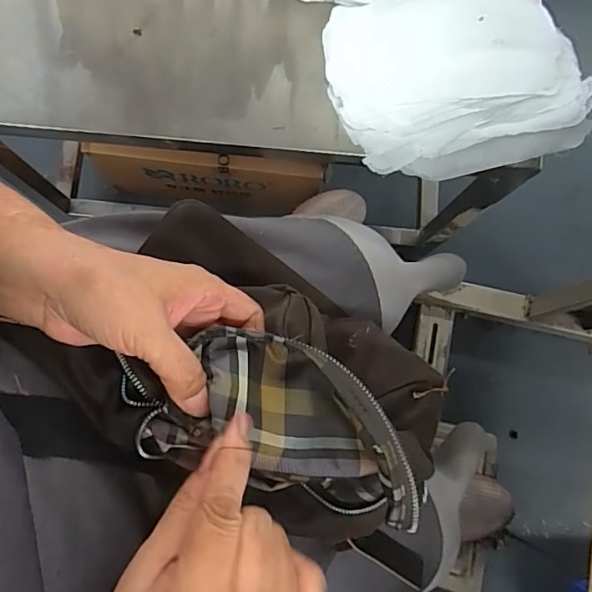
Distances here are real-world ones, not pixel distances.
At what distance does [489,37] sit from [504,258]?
662mm

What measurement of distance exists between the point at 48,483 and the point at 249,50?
0.516 m

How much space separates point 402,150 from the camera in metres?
0.537

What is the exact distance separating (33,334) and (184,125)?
338 mm

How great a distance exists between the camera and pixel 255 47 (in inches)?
22.77

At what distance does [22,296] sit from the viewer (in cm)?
24.7

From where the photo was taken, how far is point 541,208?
1.057 metres

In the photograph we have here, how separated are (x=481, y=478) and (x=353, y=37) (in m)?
0.693

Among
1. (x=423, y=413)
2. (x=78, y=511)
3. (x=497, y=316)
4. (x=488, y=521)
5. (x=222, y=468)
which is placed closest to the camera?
(x=222, y=468)

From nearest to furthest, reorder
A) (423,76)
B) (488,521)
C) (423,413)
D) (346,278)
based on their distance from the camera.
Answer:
(423,413) → (346,278) → (423,76) → (488,521)

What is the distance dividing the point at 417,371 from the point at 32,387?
9.19 inches

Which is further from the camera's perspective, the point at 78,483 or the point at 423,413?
the point at 423,413

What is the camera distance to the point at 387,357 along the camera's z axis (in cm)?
34.4

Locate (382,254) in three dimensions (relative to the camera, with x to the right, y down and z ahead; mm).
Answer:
(77, -38, 452)

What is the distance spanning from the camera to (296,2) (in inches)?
22.81

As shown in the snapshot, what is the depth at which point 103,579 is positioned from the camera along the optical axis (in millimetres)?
255

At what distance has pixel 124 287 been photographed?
241mm

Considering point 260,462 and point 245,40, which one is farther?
point 245,40

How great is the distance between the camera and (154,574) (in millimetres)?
213

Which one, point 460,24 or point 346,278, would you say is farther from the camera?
point 460,24

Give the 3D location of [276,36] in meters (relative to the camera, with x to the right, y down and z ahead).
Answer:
(-0.024, -0.312, 0.583)

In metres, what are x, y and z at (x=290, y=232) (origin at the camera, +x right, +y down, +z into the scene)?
(-0.006, -0.055, 0.426)

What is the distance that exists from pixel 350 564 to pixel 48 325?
0.985ft
